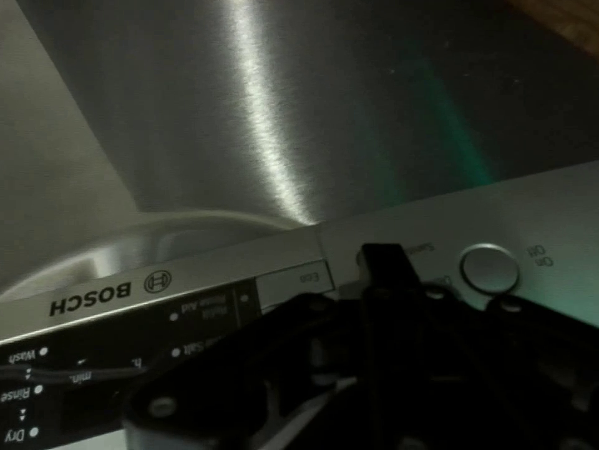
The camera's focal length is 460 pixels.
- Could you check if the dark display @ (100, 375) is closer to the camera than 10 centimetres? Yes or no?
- no
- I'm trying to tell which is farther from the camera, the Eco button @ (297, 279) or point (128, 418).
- I think the Eco button @ (297, 279).
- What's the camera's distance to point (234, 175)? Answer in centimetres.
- I'd say 26.2 centimetres.
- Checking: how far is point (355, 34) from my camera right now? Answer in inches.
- Depth: 14.5 inches.
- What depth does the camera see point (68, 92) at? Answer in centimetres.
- I'd estimate 38.4 centimetres.
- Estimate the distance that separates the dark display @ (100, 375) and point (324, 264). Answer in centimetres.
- approx 9.3 centimetres
